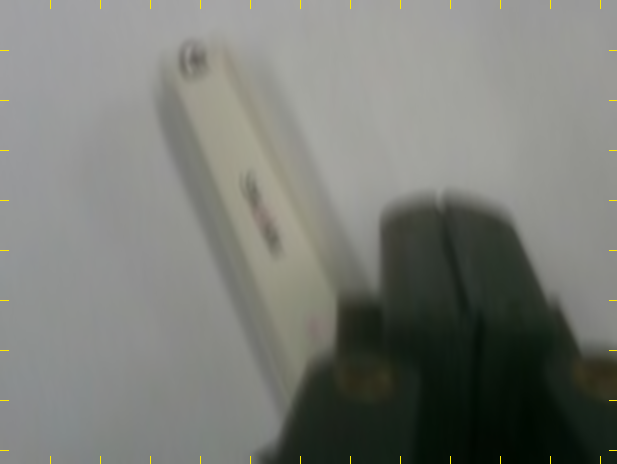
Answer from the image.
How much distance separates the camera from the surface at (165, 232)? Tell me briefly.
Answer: The camera is 4.8 in from the surface at (165, 232).
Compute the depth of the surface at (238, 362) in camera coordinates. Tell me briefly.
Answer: I'd estimate 4.5 in.
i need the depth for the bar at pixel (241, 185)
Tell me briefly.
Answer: I'd estimate 4.4 in.
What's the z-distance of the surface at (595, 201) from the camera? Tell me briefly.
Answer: It's 4.6 in away.
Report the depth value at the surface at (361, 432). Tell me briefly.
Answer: That's 2.4 in.
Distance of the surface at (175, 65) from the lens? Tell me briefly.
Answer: The camera is 4.6 in from the surface at (175, 65).
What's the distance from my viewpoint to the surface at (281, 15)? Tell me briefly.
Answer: About 5.2 in.
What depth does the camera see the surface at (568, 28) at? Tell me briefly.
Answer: 5.0 in or so.
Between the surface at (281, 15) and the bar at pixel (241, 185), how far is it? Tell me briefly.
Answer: Best guess: 1.5 in.
